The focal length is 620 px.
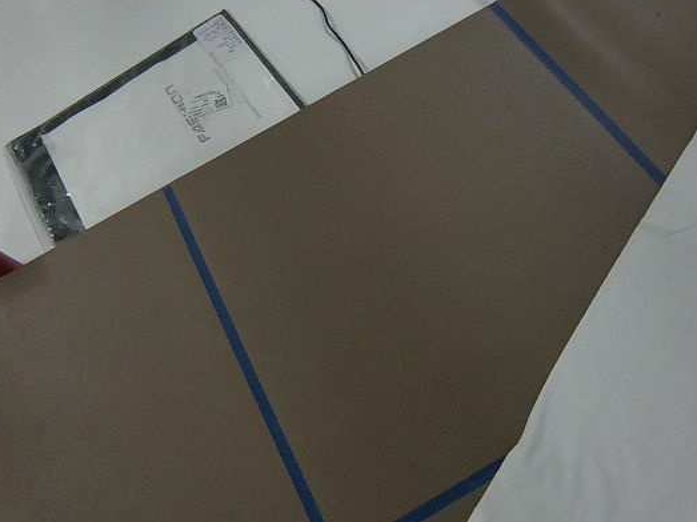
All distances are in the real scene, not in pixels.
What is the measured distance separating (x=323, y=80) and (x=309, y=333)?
38.4 cm

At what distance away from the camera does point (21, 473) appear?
1.812 feet

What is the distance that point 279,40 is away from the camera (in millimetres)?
837

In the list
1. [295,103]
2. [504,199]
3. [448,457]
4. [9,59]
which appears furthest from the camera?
[9,59]

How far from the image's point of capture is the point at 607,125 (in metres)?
0.58

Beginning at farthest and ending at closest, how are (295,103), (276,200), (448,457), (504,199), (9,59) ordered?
(9,59) > (295,103) > (276,200) > (504,199) > (448,457)

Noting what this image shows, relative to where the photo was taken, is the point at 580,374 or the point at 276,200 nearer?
the point at 580,374

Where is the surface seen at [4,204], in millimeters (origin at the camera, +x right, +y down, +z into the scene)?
(-451, -74, 815)

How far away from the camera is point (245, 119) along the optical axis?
2.604 feet

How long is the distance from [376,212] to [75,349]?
31.4 cm

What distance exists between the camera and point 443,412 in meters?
0.50

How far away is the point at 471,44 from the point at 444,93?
0.221 ft

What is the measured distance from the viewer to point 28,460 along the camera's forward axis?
556 millimetres

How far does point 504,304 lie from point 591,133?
0.19m

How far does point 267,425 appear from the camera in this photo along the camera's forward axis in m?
0.53

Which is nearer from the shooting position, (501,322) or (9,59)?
(501,322)

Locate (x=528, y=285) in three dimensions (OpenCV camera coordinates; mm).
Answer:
(154, 21, 531)

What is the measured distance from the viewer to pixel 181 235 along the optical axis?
62.1 centimetres

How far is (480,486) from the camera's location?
0.48 m

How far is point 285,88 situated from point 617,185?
1.434 ft

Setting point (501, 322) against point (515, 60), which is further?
point (515, 60)

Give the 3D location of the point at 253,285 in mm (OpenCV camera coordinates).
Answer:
(-89, 23, 582)

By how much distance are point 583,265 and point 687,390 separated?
0.12m
